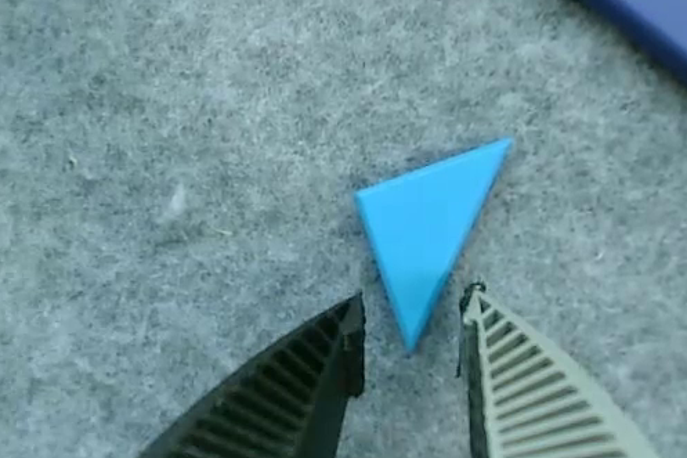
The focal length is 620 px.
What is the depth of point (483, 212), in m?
0.13
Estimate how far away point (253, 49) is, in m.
0.14
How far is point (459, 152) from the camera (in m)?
0.14
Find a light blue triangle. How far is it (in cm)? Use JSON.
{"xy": [419, 213], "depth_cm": 12.8}
